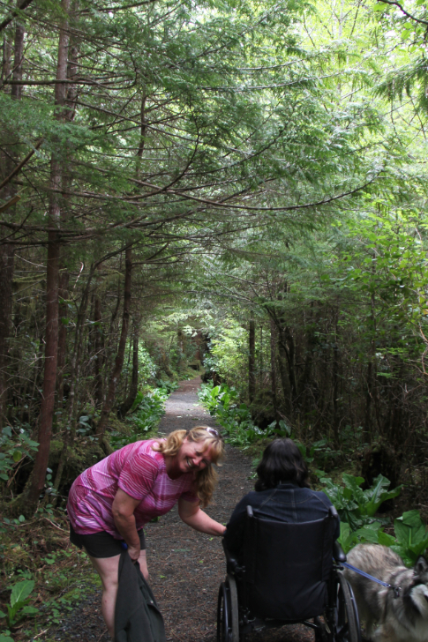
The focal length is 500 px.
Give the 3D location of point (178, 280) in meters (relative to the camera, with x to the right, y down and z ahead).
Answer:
(-0.61, -0.70, 8.81)

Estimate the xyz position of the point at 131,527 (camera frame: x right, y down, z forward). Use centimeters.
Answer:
(-48, 120, 288)

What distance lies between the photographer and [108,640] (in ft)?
11.6

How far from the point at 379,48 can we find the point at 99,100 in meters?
3.74

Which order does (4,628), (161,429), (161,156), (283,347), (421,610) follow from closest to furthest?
(421,610) < (4,628) < (161,156) < (283,347) < (161,429)

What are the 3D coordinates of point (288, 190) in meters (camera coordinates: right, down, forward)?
(0.95, -1.65, 6.34)

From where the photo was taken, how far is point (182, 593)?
14.1 ft

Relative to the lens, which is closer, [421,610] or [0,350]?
[421,610]

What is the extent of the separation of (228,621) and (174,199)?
12.5 ft

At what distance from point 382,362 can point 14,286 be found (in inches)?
210

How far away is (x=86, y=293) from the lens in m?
7.04

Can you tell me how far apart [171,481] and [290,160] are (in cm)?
325

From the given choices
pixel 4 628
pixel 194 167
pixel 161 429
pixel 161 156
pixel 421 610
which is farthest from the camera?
pixel 161 429

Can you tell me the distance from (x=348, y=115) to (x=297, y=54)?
0.85 m

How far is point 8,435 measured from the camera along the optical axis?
4927 millimetres

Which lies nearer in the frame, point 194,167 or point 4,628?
point 4,628

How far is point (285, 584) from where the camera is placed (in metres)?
2.66

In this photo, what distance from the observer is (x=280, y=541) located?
264 centimetres

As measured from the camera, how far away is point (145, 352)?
19.8m

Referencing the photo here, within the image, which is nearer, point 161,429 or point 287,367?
point 287,367

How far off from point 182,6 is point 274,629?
18.2 ft

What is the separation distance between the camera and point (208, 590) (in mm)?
4346

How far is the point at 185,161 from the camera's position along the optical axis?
5530mm
